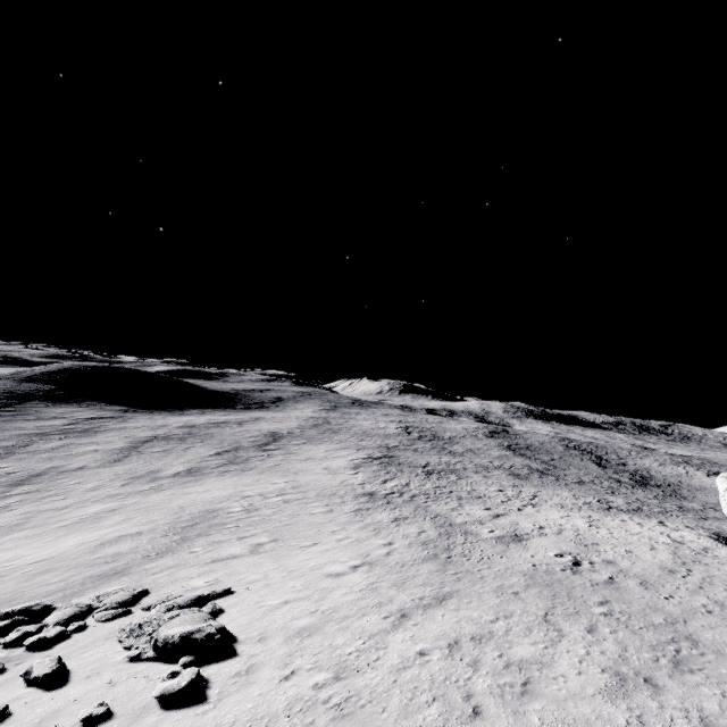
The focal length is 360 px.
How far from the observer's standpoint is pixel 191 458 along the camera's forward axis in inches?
1827

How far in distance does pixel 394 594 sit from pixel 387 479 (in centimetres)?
2614

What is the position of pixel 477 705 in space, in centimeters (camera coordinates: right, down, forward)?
(227, 681, 722)

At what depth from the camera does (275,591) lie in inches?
529

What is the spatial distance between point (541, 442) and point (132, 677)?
276ft

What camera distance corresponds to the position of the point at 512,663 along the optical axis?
28.0 ft

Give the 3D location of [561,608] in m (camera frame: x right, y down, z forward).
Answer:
(6.25, 7.72, 11.47)

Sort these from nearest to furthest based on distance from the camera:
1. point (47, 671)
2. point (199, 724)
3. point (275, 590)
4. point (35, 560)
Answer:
point (199, 724) → point (47, 671) → point (275, 590) → point (35, 560)

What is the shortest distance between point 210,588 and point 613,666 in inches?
521

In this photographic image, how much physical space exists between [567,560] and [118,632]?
1738 centimetres

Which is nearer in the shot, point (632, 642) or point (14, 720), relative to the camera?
point (14, 720)

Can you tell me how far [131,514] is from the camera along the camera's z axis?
27.6 m

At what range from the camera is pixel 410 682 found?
799 centimetres

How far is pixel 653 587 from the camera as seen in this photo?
527 inches

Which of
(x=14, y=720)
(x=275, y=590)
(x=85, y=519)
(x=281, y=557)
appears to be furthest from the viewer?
(x=85, y=519)

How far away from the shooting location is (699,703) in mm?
7309

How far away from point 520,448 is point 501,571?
61911mm

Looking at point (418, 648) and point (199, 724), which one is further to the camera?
point (418, 648)

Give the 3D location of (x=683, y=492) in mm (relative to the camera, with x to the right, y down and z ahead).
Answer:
(44342, 17878, 50406)

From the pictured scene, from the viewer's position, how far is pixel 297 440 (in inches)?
2379

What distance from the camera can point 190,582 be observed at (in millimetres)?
15047

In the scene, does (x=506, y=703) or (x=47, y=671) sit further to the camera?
(x=47, y=671)

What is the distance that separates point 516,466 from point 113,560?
50.3 metres
